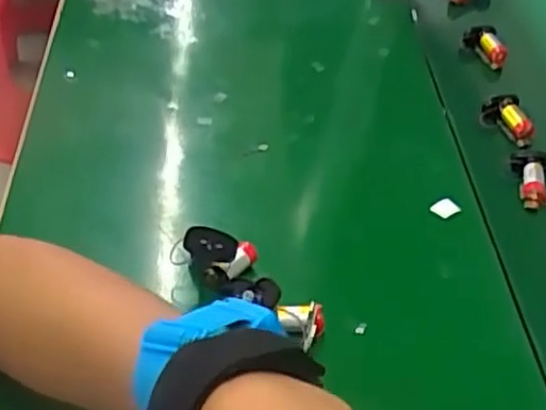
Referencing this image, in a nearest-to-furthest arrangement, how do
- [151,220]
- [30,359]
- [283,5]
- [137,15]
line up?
1. [30,359]
2. [151,220]
3. [137,15]
4. [283,5]

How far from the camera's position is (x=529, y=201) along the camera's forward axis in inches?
21.09

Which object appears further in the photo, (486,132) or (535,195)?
(486,132)

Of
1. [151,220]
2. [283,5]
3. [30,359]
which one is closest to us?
[30,359]

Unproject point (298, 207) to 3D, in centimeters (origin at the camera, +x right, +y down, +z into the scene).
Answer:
(1.9, 0.2, 53.9)

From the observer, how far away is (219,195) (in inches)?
20.71

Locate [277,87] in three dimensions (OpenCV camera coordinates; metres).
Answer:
(0.004, -0.103, 0.632)

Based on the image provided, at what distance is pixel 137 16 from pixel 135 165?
0.213 meters

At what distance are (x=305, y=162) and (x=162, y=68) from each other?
0.157 metres

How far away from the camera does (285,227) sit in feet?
1.731

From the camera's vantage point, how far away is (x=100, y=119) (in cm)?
56.1

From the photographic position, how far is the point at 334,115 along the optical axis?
1.981 ft

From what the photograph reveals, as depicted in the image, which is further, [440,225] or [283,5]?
[283,5]

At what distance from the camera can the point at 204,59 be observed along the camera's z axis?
67.2 centimetres

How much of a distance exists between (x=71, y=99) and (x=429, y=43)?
34.1cm

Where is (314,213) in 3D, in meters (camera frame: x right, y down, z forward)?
(0.031, 0.006, 0.538)

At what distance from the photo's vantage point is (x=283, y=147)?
0.569 metres

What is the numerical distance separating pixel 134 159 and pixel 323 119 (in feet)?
0.530

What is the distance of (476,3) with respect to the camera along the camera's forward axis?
0.774 meters

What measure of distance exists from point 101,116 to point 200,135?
0.078 m

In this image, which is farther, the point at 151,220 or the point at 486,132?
the point at 486,132

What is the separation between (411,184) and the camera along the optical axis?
0.545 metres

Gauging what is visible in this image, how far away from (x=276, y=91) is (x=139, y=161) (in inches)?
6.12
